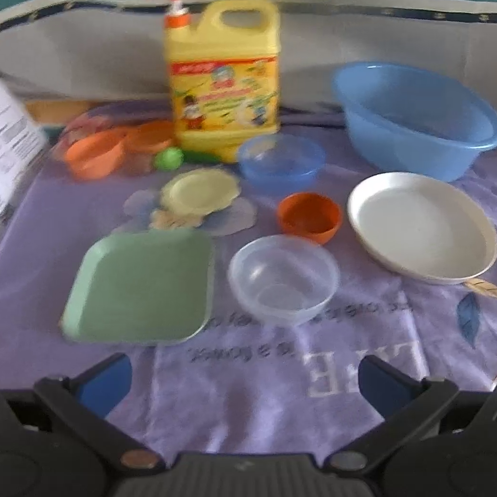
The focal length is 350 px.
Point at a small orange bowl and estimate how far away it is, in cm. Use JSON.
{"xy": [310, 216], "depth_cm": 38.3}
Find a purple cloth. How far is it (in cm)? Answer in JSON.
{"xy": [249, 374], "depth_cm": 27.8}
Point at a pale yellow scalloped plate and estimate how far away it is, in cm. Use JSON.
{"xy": [199, 189], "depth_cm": 44.8}
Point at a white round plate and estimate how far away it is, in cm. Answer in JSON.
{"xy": [423, 227], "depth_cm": 38.7}
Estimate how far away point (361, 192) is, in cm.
41.0
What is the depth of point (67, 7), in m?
0.44
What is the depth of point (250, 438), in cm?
24.1
